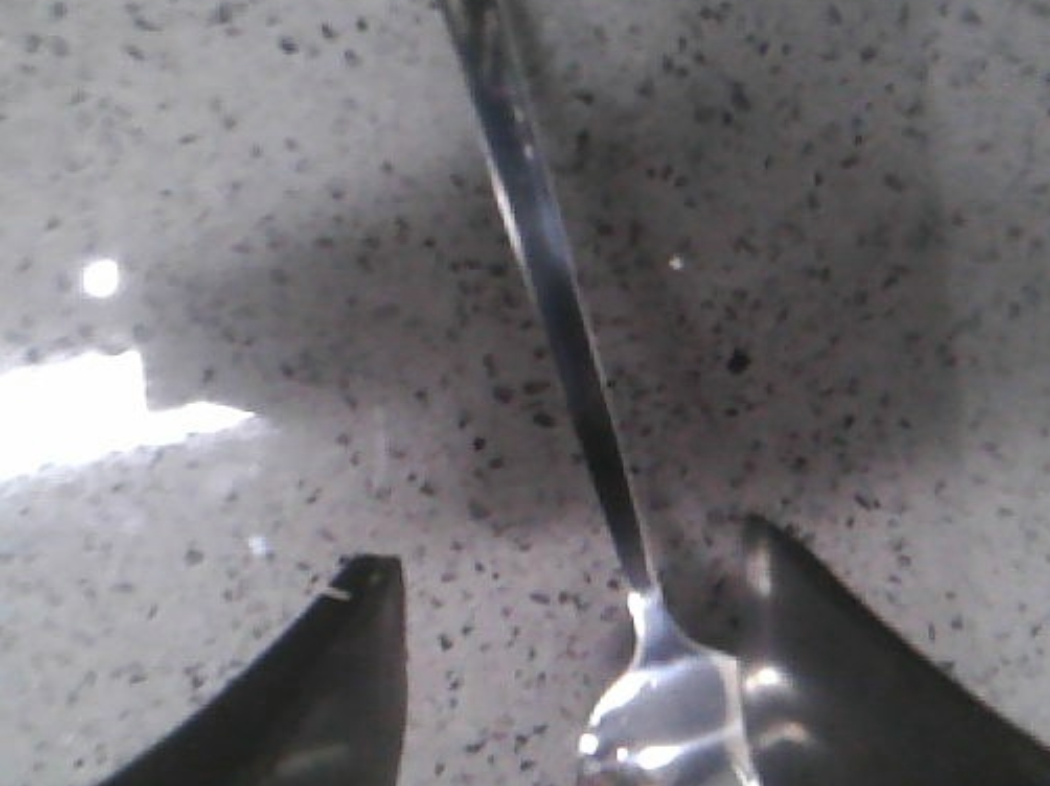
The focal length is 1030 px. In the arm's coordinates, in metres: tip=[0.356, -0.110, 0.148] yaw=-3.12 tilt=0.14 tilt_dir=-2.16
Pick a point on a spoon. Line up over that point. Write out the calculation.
Spoon: at (666, 776)
Going straight down, the gripper lands at: (562, 499)
Offset right in the picture ~ 0.015 m
Offset up in the picture ~ -0.045 m
Picture right, in the arm's axes = (cos(yaw), sin(yaw)) = (cos(-3.12), sin(-3.12)) = (-1.000, -0.022)
Picture up, in the arm's axes = (-sin(yaw), cos(yaw)) = (0.022, -1.000)
Move = offset right * picture right + offset up * picture up = 0.015 * (-1.000, -0.022) + (-0.045) * (0.022, -1.000) = (-0.016, 0.045) m
Target = tip + move = (0.356, -0.110) + (-0.016, 0.045) = (0.340, -0.065) m
Length of the move = sqrt((-0.016)**2 + 0.045**2) = 0.048 m
Already lined up (within 0.02 m)? 0.048 >= 0.02, so no
